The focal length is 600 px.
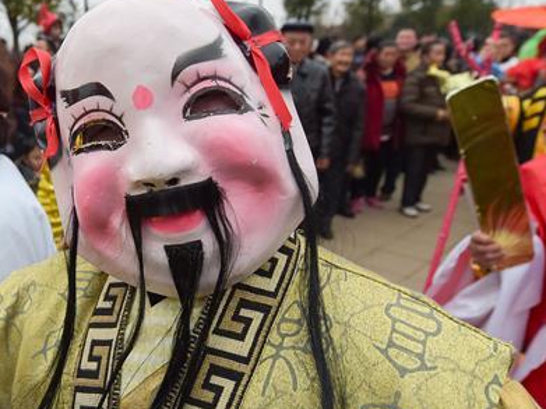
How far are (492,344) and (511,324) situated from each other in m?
1.39

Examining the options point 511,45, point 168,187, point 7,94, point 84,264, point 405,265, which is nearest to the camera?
point 168,187

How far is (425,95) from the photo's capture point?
22.8 ft

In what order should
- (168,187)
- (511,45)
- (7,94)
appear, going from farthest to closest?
(511,45) > (7,94) > (168,187)

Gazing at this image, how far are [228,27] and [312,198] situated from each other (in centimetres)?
29

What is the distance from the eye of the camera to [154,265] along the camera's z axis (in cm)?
84

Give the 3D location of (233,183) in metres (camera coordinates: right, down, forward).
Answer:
(-0.06, -0.03, 0.85)

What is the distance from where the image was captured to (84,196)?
0.84 metres

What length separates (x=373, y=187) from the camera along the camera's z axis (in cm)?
752

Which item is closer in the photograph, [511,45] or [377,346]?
[377,346]

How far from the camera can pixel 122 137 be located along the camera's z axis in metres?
0.86

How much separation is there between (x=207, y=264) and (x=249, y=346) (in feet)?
0.49

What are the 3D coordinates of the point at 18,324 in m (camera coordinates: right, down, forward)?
(-0.47, 0.22, 1.04)

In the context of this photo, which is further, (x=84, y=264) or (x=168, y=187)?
(x=84, y=264)

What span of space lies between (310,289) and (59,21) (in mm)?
6805

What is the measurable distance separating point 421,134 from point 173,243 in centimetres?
633

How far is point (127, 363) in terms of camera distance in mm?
914

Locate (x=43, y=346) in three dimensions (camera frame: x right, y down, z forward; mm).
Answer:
(-398, 246, 969)

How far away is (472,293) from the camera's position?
2313 millimetres

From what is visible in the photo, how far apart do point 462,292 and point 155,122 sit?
179cm

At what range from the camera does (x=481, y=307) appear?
226 centimetres

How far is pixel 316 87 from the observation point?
200 inches

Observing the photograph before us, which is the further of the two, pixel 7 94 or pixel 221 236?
pixel 7 94
